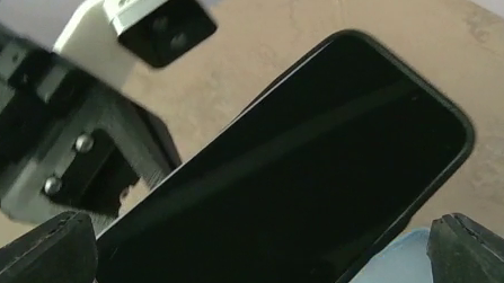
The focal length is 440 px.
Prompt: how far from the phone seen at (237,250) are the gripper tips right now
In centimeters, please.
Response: 6.9 centimeters

